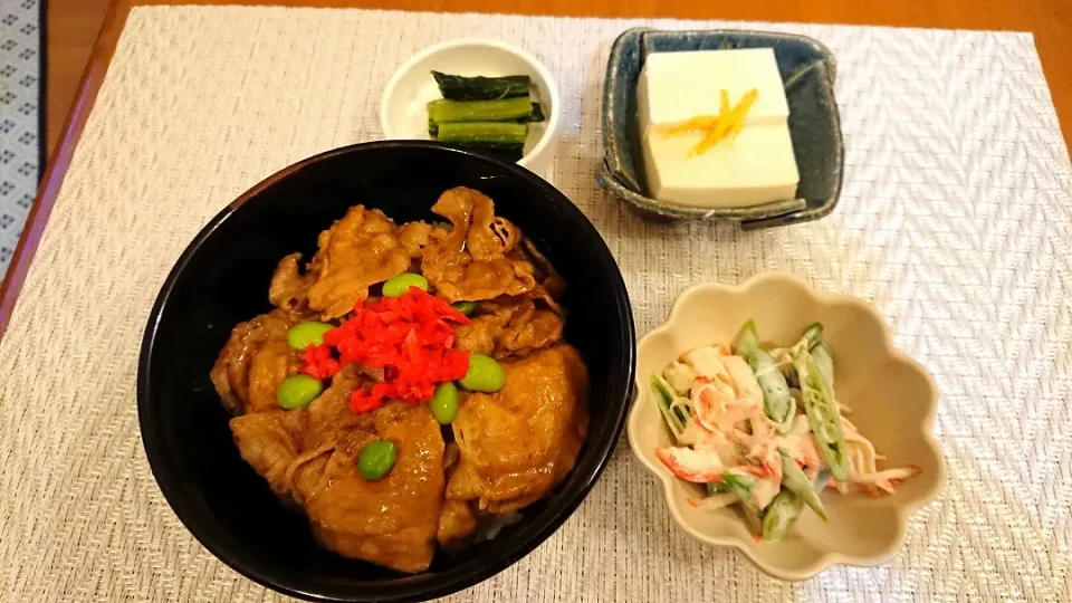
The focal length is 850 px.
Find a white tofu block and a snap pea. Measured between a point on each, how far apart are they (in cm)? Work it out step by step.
White tofu block: at (728, 159), depth ≈ 36.5 cm
Snap pea: at (822, 414), depth ≈ 32.0 cm
Difference across the image ≈ 10.6 cm
Depth difference = 36.5 − 32.0 = 4.5 cm
Straight-line distance = √(difference across the image² + depth difference²) = √(10.6² + 4.5²) = 11.5 cm
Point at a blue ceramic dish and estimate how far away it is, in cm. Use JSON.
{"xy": [804, 124], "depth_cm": 39.2}
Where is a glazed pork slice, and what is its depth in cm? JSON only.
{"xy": [336, 481], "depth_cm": 28.1}
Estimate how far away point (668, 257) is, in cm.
38.5
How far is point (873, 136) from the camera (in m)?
0.418
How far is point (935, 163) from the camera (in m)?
0.409
